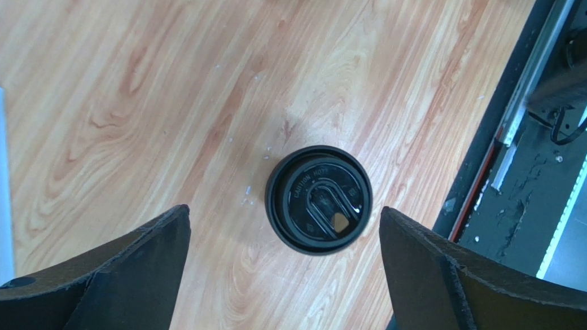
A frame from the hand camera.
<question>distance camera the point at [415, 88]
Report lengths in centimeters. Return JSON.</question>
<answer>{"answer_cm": 42}</answer>
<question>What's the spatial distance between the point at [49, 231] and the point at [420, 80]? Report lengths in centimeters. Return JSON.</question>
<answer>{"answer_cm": 41}</answer>
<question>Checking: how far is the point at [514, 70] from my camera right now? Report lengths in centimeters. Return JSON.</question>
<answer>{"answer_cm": 45}</answer>
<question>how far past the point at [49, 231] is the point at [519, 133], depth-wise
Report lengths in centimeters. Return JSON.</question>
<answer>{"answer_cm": 12}</answer>
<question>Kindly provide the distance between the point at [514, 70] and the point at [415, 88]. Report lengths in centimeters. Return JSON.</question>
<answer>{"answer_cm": 14}</answer>
